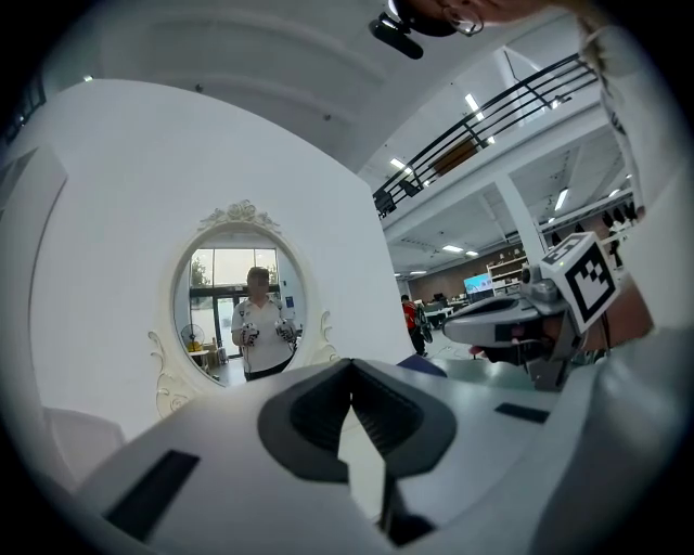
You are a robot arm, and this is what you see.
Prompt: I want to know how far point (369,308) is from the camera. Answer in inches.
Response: 30.2

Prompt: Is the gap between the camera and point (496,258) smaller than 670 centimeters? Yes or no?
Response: yes

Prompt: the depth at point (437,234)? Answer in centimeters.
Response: 349.7

